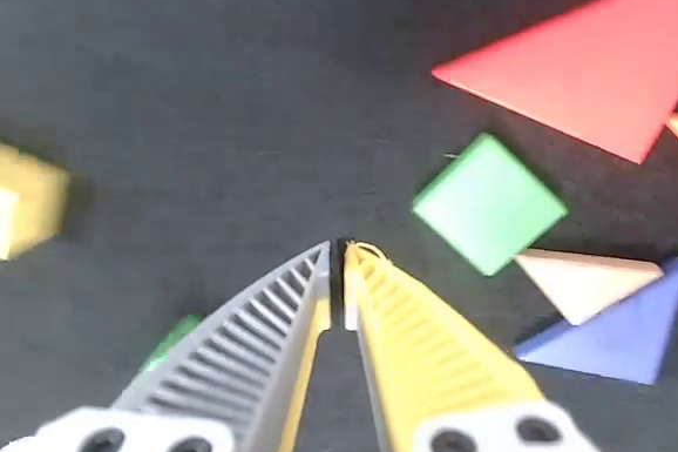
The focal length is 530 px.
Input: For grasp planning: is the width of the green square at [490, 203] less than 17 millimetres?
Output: no
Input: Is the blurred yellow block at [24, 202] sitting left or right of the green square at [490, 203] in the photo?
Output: left
